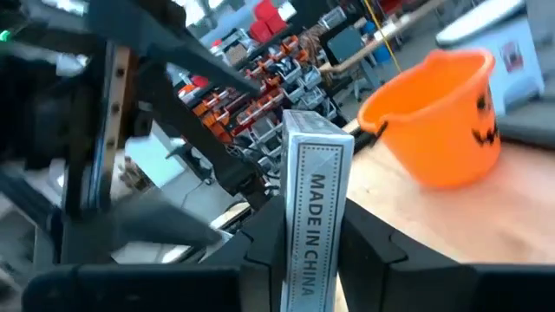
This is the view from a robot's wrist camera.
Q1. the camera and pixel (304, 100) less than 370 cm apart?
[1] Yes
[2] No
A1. 1

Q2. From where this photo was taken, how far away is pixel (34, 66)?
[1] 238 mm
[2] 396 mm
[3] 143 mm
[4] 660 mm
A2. 3

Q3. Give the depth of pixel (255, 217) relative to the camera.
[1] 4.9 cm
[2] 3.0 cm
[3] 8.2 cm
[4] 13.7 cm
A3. 3

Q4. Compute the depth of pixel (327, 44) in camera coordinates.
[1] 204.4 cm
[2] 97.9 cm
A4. 1

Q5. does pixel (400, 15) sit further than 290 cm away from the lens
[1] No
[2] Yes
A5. 1

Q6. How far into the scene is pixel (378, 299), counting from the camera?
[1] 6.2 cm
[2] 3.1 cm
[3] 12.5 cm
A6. 1

